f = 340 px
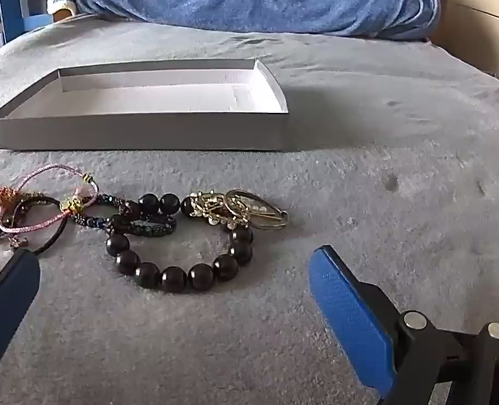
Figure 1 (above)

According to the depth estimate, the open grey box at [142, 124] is 27 cm from the camera.
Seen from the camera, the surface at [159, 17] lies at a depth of 95 cm.
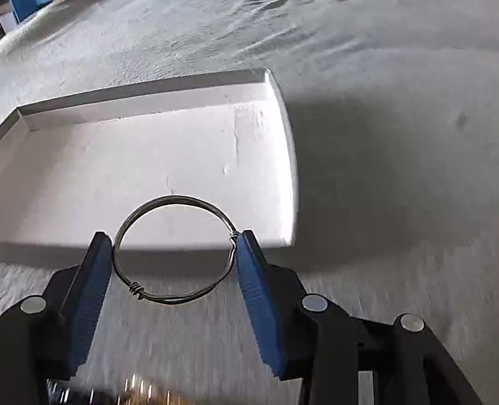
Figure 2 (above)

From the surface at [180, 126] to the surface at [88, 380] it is 23 cm.
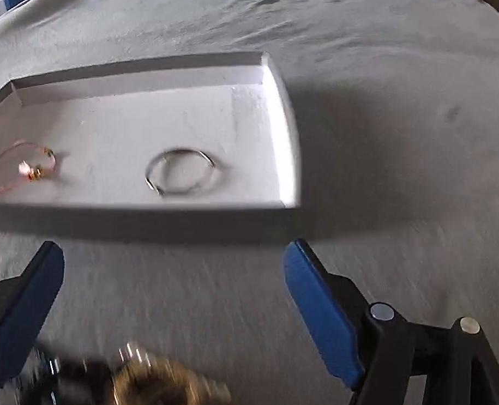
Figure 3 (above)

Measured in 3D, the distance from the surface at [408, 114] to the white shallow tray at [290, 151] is 17 cm.
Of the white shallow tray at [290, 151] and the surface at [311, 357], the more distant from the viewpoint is the white shallow tray at [290, 151].
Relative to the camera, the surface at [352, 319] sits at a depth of 8 cm.
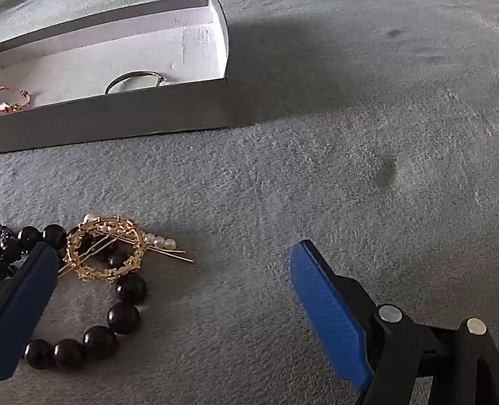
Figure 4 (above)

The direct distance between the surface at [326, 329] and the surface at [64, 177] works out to 18 cm.
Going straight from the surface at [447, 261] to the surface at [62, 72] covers 36 cm.
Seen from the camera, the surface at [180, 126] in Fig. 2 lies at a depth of 30 cm.
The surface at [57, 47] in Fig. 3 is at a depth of 44 cm.
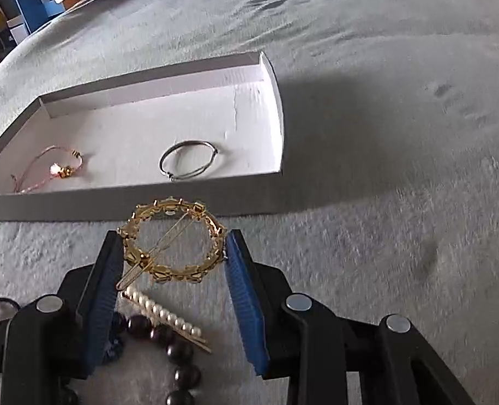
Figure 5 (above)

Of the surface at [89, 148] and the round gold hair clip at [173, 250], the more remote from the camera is the surface at [89, 148].
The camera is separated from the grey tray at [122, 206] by 22 cm.
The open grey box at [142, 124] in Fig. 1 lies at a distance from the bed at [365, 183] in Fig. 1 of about 20 cm.
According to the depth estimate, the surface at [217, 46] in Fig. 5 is 46 cm from the camera.
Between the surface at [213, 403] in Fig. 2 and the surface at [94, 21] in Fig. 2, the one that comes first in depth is the surface at [213, 403] in Fig. 2.
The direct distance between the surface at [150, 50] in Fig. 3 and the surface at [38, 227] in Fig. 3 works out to 31 cm.
